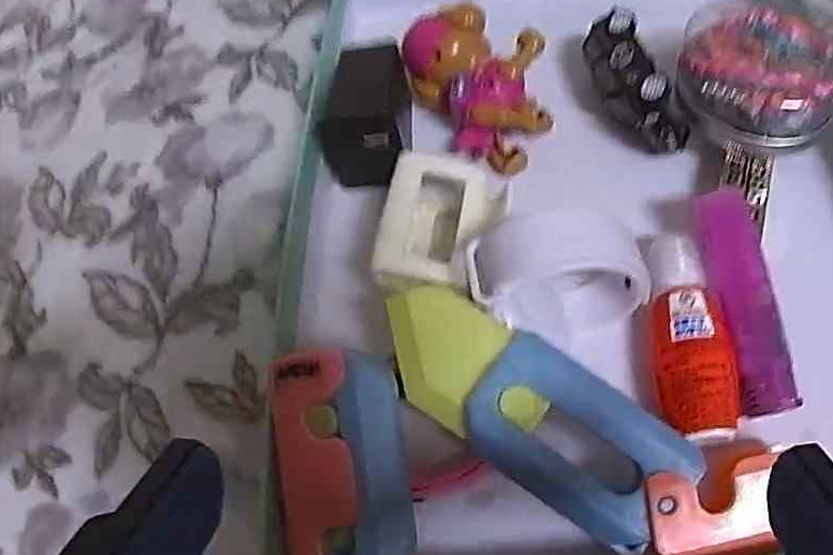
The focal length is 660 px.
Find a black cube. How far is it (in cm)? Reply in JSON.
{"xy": [359, 130], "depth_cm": 24.9}
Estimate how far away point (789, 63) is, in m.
0.235
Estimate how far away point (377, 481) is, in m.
0.177
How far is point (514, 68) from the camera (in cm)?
26.7
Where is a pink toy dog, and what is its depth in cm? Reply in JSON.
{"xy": [471, 82], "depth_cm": 26.4}
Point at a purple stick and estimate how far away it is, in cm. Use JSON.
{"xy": [746, 316], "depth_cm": 20.9}
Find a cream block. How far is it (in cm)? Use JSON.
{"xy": [429, 225], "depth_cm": 23.3}
